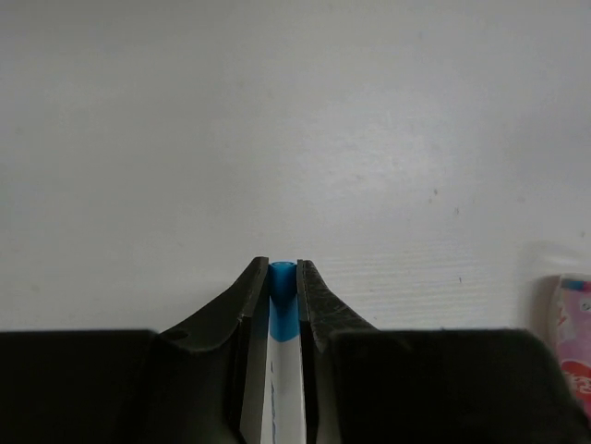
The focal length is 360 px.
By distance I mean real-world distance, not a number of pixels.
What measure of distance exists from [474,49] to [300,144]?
0.428ft

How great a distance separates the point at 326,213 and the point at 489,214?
0.11 m

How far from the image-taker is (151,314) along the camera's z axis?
0.748 ft

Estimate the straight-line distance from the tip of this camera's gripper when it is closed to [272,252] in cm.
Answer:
8.1

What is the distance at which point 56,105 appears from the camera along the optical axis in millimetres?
229

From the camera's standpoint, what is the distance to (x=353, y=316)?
8.7cm

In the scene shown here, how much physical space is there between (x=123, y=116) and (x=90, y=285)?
110mm

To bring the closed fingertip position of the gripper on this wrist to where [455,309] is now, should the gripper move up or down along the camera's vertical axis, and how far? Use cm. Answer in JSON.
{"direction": "down", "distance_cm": 3.7}

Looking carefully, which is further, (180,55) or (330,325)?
(180,55)

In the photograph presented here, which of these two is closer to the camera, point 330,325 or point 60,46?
point 330,325

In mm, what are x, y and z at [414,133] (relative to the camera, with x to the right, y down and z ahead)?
(75, -60, 233)

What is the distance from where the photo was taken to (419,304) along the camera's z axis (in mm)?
231

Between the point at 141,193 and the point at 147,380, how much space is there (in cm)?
21.3

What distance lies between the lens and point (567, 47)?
9.28 inches

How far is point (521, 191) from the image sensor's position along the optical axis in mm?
234

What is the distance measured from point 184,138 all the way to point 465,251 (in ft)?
0.64

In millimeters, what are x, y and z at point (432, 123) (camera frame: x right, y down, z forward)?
(87, -67, 233)

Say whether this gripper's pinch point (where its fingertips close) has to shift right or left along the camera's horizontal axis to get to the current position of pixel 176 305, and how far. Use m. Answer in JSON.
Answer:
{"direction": "left", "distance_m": 0.071}

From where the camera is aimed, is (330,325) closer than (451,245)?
Yes

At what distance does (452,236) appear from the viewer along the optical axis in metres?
0.23

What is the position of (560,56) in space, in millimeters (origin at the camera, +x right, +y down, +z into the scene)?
(173, -112, 236)

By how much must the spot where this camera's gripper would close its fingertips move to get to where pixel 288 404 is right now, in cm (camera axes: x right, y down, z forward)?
(0.2, 5.7, 0.0)

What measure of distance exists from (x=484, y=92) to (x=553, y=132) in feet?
0.17

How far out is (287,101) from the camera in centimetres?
23.2

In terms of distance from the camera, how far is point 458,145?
23.3 centimetres
